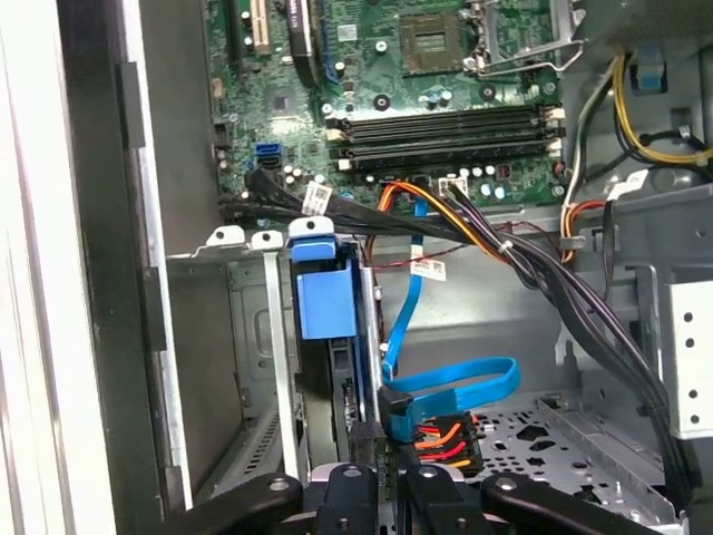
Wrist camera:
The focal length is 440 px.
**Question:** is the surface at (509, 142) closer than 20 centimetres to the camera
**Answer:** no

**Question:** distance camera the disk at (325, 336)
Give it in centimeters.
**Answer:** The depth at the disk at (325, 336) is 17.6 centimetres.

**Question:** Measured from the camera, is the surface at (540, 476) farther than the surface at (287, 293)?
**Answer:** yes

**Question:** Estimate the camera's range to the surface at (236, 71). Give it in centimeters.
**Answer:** The surface at (236, 71) sits 31.2 centimetres from the camera.

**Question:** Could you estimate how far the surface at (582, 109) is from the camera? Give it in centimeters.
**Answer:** Looking through the camera, the surface at (582, 109) is about 31.9 centimetres away.

